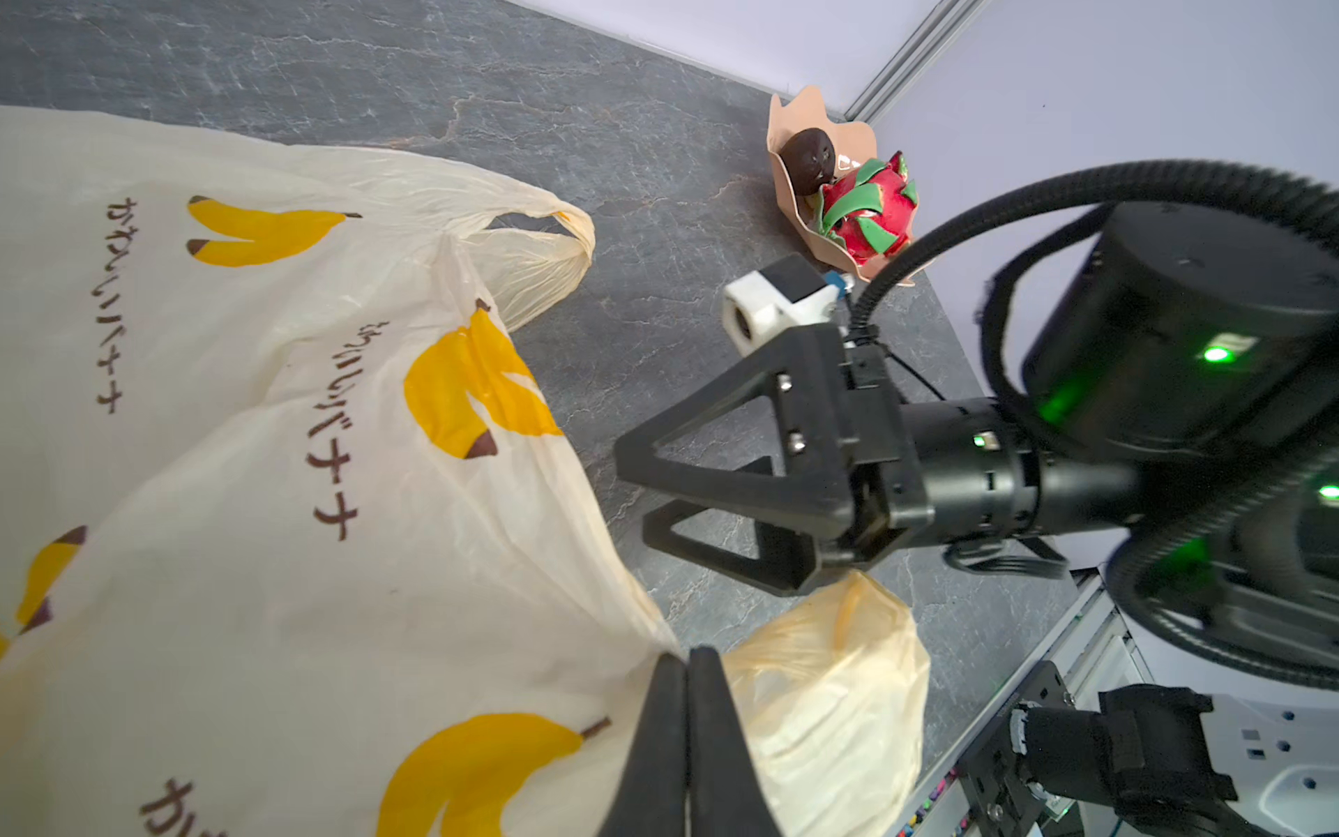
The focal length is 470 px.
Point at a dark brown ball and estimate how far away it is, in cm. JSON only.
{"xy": [806, 152], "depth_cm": 50.7}
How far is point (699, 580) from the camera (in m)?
0.33
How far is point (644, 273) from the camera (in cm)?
40.7
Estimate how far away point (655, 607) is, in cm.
10.0
